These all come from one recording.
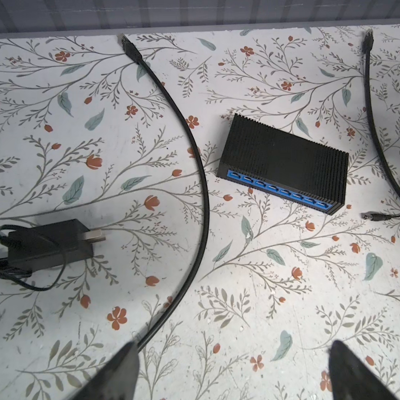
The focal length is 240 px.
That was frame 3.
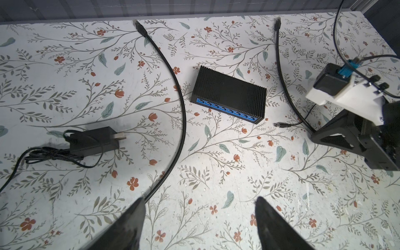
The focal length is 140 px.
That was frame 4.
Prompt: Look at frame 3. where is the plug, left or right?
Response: left

